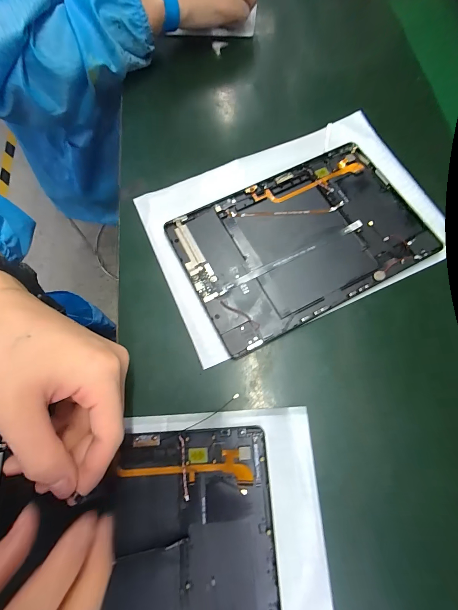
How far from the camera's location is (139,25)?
1.096ft

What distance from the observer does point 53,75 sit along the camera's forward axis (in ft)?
1.057

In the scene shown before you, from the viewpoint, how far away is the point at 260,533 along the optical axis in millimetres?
207

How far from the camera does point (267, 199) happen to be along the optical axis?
12.21 inches

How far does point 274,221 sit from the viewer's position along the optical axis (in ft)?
0.989

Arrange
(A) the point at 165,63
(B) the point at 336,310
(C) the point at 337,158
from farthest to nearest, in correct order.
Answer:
(A) the point at 165,63 → (C) the point at 337,158 → (B) the point at 336,310

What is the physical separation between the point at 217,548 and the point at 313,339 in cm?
17.5

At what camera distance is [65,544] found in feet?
0.450

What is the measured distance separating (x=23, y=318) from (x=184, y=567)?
0.200m

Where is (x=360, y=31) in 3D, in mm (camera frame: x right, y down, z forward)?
(218, -453, 478)

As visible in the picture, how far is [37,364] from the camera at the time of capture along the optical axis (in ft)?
0.530

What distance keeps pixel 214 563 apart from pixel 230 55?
564 millimetres

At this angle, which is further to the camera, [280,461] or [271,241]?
[271,241]

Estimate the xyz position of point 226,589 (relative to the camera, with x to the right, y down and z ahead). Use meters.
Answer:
(-0.002, 0.195, 0.197)

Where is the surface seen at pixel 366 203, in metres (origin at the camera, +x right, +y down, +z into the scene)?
(0.147, -0.108, 0.307)

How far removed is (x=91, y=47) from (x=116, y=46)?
28 millimetres

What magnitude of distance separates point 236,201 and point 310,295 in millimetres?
127

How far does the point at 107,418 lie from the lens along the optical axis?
6.88 inches

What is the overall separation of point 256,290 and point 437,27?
0.523 m

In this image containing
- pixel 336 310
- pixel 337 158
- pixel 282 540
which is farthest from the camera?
pixel 337 158

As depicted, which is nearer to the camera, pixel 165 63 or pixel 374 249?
pixel 374 249

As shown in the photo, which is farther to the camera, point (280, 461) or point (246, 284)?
point (246, 284)

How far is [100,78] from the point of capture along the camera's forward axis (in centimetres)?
35.0
